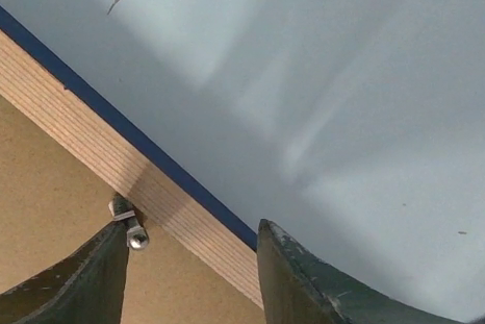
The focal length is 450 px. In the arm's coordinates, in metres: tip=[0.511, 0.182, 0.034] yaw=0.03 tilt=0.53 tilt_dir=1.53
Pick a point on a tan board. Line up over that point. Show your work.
Tan board: at (154, 193)
Spot straight below the gripper: (191, 223)
Gap right in the image ≈ -0.013 m
Gap up in the image ≈ 0.011 m
Image right, in the arm's axes = (cos(yaw), sin(yaw)) = (cos(0.03), sin(0.03)) = (1.000, 0.030)
Image up, in the arm's axes = (-sin(yaw), cos(yaw)) = (-0.030, 1.000)
Move = gap right × image right + gap up × image up = -0.013 × (1.000, 0.030) + 0.011 × (-0.030, 1.000) = (-0.013, 0.011) m
New position = tip + move = (0.511, 0.182) + (-0.013, 0.011) = (0.498, 0.193) m
Length of the move = √((-0.013)² + 0.011²) = 0.017 m
Lined up before the move (within 0.02 m)? 0.017 < 0.02, so yes
